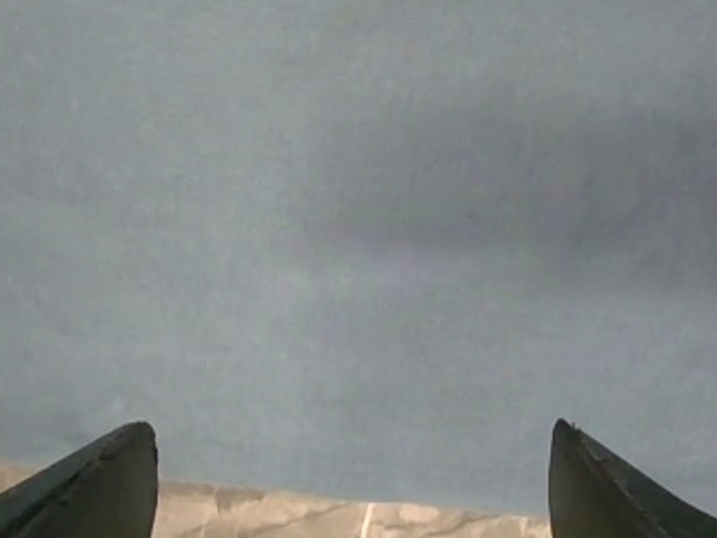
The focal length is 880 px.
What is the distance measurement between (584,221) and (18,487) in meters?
0.124

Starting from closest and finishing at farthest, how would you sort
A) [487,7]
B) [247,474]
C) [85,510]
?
1. [85,510]
2. [487,7]
3. [247,474]

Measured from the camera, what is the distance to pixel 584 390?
0.660 feet

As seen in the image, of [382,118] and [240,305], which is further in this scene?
[240,305]

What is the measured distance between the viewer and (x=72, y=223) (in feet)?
0.665

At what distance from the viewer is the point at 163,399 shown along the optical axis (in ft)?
0.713

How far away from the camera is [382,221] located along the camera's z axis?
0.192 meters

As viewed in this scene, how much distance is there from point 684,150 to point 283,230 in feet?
0.284

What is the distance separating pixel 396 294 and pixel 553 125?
0.050 m

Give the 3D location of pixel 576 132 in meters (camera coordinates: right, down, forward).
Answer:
(0.044, -0.028, 0.180)

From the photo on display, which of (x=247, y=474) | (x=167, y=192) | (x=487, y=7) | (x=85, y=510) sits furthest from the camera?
(x=247, y=474)

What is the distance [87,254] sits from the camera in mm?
205

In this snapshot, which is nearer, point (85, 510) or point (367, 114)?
point (85, 510)

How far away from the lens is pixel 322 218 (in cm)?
19.4

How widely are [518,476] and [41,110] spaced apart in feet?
0.457

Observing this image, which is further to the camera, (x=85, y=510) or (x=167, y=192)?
(x=167, y=192)

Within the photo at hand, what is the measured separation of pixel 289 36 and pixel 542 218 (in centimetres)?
6.5

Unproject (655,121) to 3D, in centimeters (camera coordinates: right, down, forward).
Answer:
(6.0, -2.9, 17.7)

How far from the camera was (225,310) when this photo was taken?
20.6 cm

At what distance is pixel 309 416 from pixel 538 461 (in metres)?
0.057

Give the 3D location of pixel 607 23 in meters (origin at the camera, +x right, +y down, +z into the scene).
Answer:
(0.048, -0.047, 0.172)

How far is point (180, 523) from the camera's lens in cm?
23.3

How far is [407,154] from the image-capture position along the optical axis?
0.612ft
